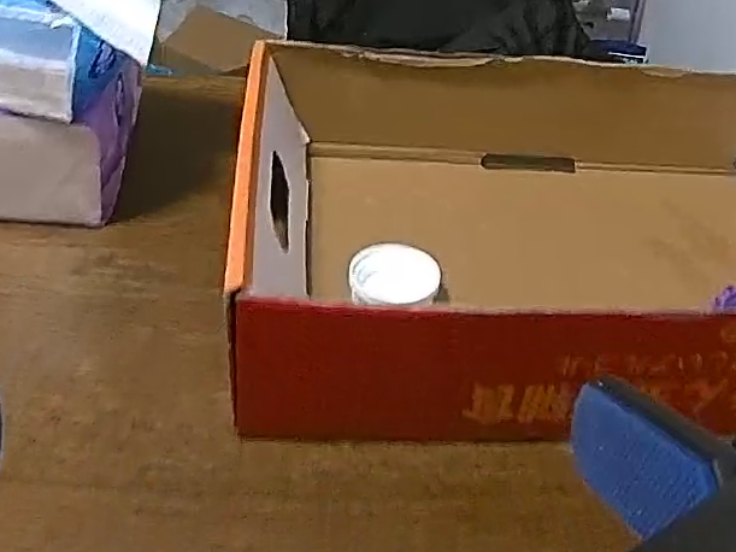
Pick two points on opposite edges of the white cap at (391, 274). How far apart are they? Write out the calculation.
Real size: about 4.3 cm
Opposite edges: (347, 274), (442, 274)
Size in the image = 442 - 347 = 95 px
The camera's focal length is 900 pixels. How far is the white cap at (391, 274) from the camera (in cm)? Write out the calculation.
Depth = focal length * real size / size in the image = 900 * 4.3 / 95 = 40.7 cm
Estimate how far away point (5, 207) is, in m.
0.45
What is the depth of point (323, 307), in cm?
29.7
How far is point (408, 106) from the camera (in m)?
0.51
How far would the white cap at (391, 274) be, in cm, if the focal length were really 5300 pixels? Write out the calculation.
Depth = focal length * real size / size in the image = 5300 * 4.3 / 95 = 239.9 cm
